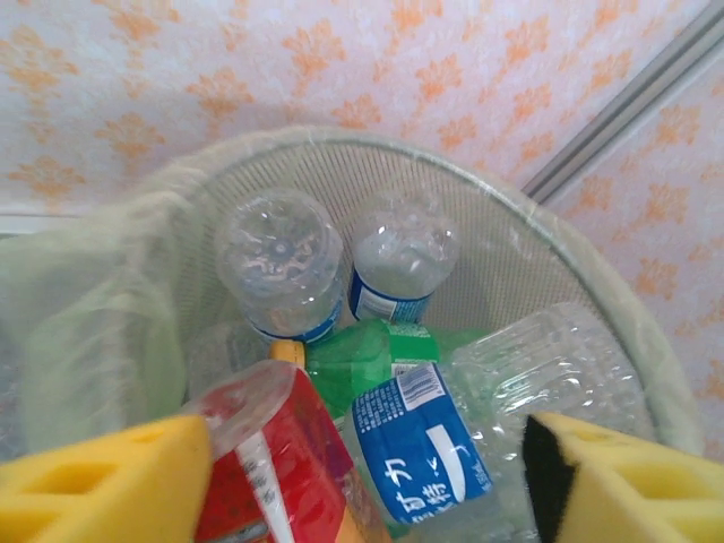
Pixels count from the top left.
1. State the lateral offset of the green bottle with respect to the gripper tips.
0.9 cm to the left
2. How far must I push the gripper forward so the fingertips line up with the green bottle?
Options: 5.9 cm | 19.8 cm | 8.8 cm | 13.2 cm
13.2 cm
